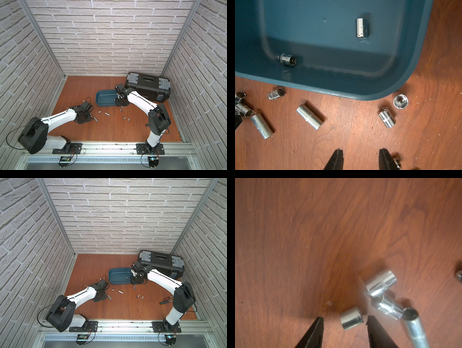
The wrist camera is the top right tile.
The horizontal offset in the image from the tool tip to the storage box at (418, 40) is 4.4 cm to the right.
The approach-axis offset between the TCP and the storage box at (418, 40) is 4.2 cm.
